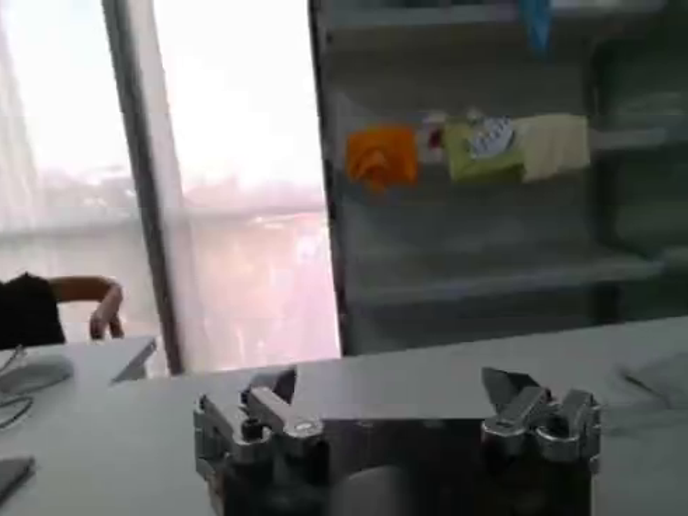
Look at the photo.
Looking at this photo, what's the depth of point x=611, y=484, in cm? 38.4cm
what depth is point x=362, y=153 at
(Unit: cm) 117.0cm
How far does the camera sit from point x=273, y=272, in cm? 183.8cm
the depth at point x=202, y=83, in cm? 171.9cm
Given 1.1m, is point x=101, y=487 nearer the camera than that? Yes
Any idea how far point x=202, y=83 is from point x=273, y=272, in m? 0.748m
